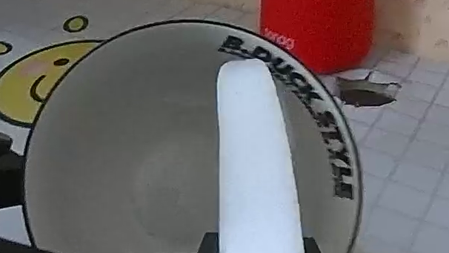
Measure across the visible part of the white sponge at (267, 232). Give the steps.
Physical span ≈ 1.7 cm
Edges: (218, 232), (302, 232)
Span in the image = 302 - 218 = 84 px
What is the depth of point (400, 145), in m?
0.31
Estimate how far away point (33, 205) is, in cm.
17.4
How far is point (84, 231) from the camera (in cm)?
18.9
